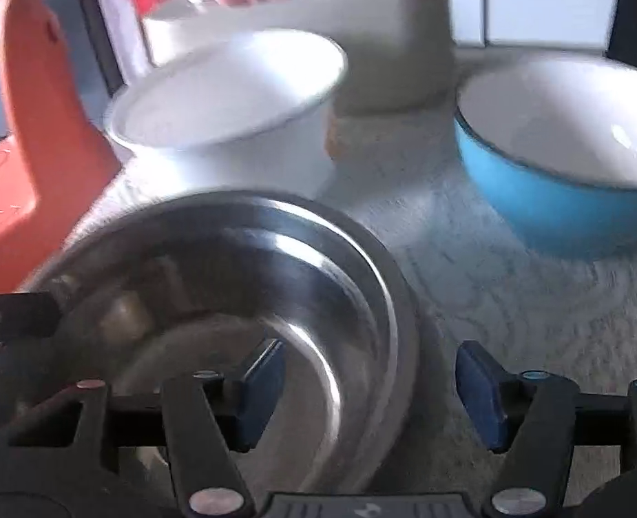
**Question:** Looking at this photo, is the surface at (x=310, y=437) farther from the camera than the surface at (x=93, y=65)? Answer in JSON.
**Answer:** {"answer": false}

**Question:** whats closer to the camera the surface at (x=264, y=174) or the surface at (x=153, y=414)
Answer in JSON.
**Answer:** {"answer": "surface at (x=153, y=414)"}

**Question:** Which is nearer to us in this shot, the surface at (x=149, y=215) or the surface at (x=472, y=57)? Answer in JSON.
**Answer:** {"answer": "surface at (x=149, y=215)"}

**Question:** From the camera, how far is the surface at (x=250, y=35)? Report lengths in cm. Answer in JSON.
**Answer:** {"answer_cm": 34.2}

